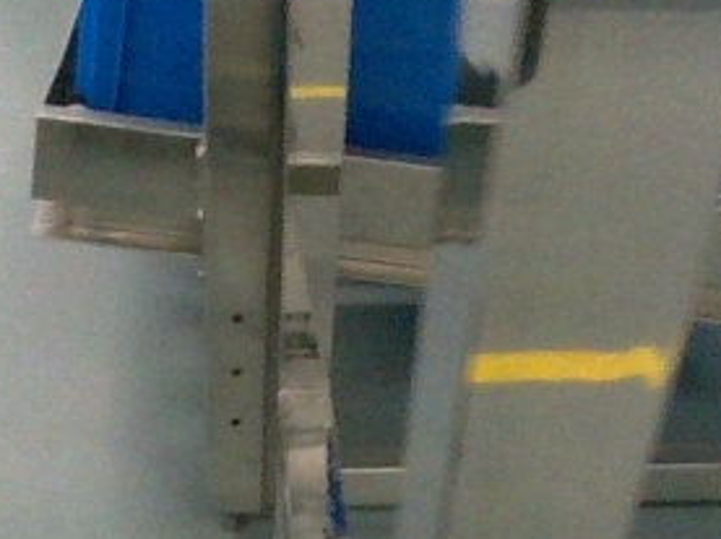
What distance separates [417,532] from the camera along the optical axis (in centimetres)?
22.4

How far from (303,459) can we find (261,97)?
0.828 ft

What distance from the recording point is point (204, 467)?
100.7cm

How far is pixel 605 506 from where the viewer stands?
20.4cm

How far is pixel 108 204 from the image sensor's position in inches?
31.80

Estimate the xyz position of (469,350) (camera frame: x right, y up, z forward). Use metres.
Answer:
(0.019, -0.014, 0.188)

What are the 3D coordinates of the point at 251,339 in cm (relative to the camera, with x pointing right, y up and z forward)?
(-8.6, -5.5, 81.4)

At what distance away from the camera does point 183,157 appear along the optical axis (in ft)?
2.614

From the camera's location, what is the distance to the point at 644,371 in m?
0.192

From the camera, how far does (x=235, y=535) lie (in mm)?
927

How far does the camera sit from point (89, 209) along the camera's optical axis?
32.43 inches

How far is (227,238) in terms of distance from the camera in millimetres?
774

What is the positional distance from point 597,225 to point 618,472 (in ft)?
0.166

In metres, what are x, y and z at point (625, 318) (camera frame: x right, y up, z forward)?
(0.045, -0.009, 0.187)

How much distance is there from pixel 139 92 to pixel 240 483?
1.124 feet
